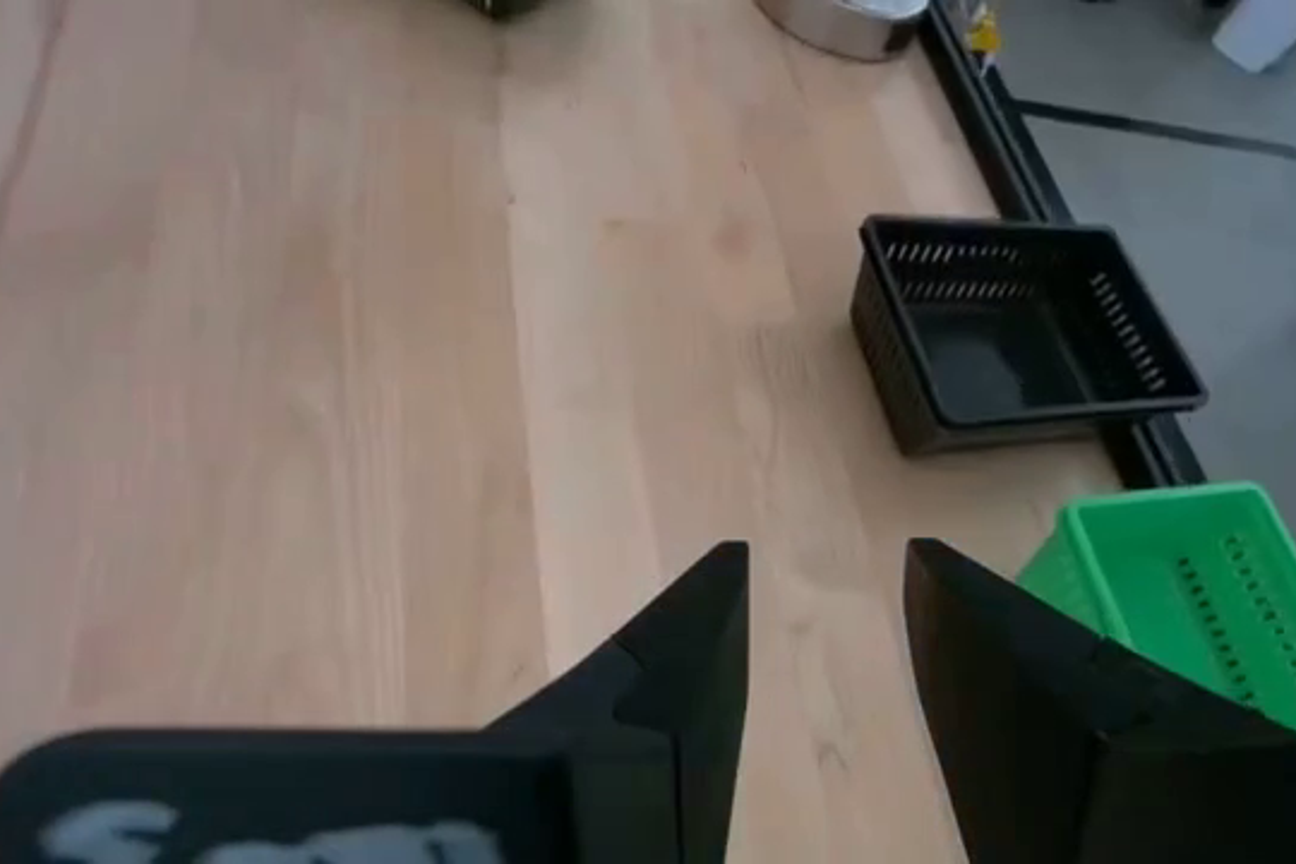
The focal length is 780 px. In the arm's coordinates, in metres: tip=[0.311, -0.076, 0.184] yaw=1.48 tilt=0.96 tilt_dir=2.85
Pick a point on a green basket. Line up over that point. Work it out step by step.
Green basket: pixel (1170, 565)
Going straight down, the gripper lands at: (621, 787)
Gap right in the picture ≈ 0.247 m
Gap up in the picture ≈ 0.107 m
Picture right, in the arm's axes = (cos(yaw), sin(yaw)) = (cos(1.48), sin(1.48)) = (0.091, 0.996)
Picture up, in the arm's axes = (-sin(yaw), cos(yaw)) = (-0.996, 0.091)
Move = gap right × picture right + gap up × picture up = 0.247 × (0.091, 0.996) + 0.107 × (-0.996, 0.091) = (-0.084, 0.256) m
Target = tip + move = (0.311, -0.076) + (-0.084, 0.256) = (0.227, 0.180) m
Distance to move = √((-0.084)² + 0.256²) = 0.269 m
Lined up before moving (within 0.02 m)? 0.269 ≥ 0.02, so no
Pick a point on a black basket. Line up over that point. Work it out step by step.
Black basket: pixel (1016, 337)
Going straight down, the gripper lands at: (621, 787)
Gap right in the picture ≈ 0.192 m
Gap up in the picture ≈ 0.235 m
Picture right, in the arm's axes = (cos(yaw), sin(yaw)) = (cos(1.48), sin(1.48)) = (0.091, 0.996)
Picture up, in the arm's axes = (-sin(yaw), cos(yaw)) = (-0.996, 0.091)
Move = gap right × picture right + gap up × picture up = 0.192 × (0.091, 0.996) + 0.235 × (-0.996, 0.091) = (-0.217, 0.213) m
Target = tip + move = (0.311, -0.076) + (-0.217, 0.213) = (0.094, 0.137) m
Distance to move = √((-0.217)² + 0.213²) = 0.304 m
Lined up before moving (within 0.02 m)? 0.304 ≥ 0.02, so no
